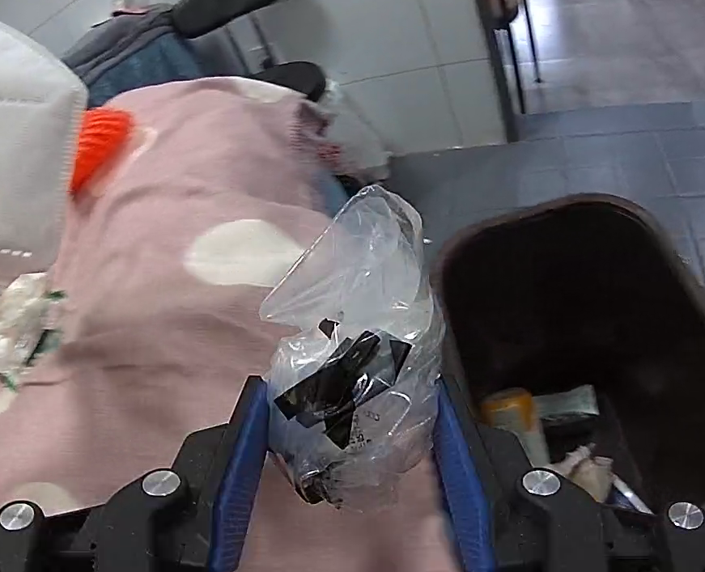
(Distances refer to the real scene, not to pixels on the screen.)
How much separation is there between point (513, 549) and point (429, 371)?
53 millimetres

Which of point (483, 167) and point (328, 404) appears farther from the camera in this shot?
point (483, 167)

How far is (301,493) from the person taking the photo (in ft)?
0.374

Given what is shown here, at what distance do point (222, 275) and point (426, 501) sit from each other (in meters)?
0.131

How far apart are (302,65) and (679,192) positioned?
98.6cm

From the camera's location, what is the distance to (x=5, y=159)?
13.2cm

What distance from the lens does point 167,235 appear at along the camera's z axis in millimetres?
256

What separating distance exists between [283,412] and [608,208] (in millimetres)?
391

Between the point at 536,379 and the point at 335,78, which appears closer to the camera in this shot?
the point at 536,379

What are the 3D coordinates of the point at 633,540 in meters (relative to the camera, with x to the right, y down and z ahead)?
(0.048, 0.044, 0.067)

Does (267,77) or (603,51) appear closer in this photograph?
(267,77)

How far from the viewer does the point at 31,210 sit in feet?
0.472

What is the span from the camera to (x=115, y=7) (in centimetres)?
123.9

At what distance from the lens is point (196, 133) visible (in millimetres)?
344

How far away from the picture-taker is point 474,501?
77 millimetres

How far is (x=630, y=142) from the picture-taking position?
1.211 meters

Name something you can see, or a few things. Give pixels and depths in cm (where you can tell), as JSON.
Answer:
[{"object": "dark trash bin", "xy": [699, 328], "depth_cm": 30.9}, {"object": "orange foam net", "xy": [101, 144]}]

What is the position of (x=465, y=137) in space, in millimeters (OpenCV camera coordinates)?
(337, -441, 1409)
